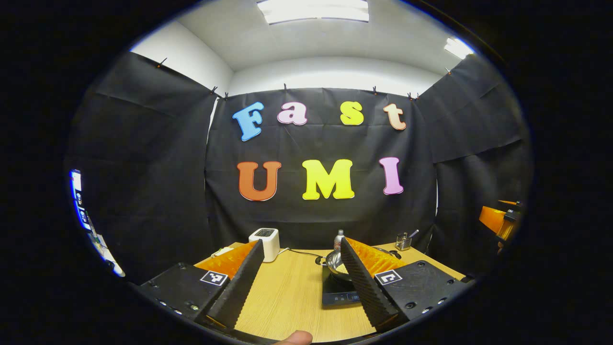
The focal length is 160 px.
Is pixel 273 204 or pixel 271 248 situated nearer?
pixel 271 248

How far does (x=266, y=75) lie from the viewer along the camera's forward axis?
4.509 feet

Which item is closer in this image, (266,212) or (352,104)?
(266,212)

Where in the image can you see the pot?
[335,264]

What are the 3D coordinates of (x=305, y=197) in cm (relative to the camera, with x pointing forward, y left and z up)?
(97.2, 0.4, -16.2)

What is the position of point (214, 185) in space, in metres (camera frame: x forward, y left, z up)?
(0.939, 0.640, -0.082)

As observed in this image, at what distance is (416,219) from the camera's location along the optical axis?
2.679ft

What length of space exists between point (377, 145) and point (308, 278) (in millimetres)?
1015

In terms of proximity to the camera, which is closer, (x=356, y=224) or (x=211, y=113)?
(x=356, y=224)

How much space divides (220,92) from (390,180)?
1890 millimetres

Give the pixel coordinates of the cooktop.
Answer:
[341, 292]

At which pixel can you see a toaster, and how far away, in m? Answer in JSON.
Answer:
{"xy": [266, 242], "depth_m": 0.611}

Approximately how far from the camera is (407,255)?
0.514 m

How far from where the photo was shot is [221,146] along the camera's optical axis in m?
0.992

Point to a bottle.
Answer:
(338, 238)

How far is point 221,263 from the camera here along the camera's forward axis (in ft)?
0.270

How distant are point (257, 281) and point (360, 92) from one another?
5.359ft

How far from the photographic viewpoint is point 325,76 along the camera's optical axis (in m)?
1.274

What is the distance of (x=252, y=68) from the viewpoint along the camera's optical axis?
1.441 m

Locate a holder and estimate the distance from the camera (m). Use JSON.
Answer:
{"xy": [403, 241], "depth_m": 0.595}

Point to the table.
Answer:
(292, 297)

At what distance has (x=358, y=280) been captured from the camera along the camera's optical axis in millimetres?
80

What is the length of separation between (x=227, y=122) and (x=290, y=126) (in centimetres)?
51.5
